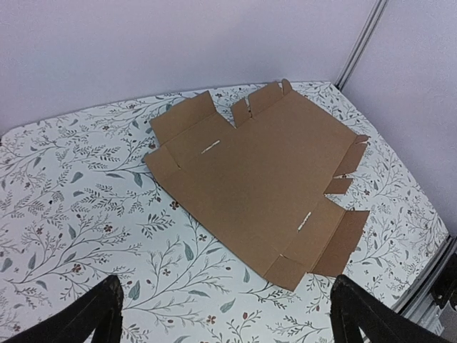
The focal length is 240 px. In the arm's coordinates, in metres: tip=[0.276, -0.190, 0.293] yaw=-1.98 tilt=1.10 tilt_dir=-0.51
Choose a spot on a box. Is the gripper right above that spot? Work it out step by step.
Box: at (253, 180)
Going straight down, the gripper lands at: (186, 316)
Gap right in the image ≈ 0.115 m
Gap up in the image ≈ 0.270 m
Image right, in the arm's axes = (cos(yaw), sin(yaw)) = (cos(-1.98), sin(-1.98)) = (-0.398, -0.917)
Image up, in the arm's axes = (-sin(yaw), cos(yaw)) = (0.917, -0.398)
Move = gap right × image right + gap up × image up = 0.115 × (-0.398, -0.917) + 0.270 × (0.917, -0.398) = (0.202, -0.213) m
New position = tip + move = (0.276, -0.190) + (0.202, -0.213) = (0.478, -0.403) m
Length of the move = √(0.202² + (-0.213)²) = 0.294 m
Lined up (within 0.02 m)? 0.294 ≥ 0.02, so no
